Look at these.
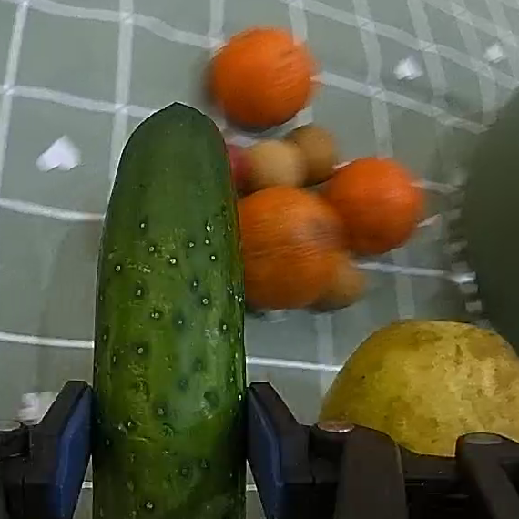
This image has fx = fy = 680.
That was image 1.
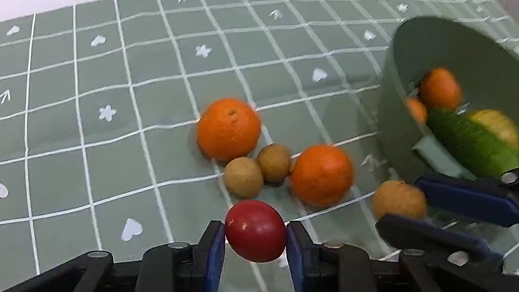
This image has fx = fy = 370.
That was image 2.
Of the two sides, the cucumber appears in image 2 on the right.
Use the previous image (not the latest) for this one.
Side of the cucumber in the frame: left.
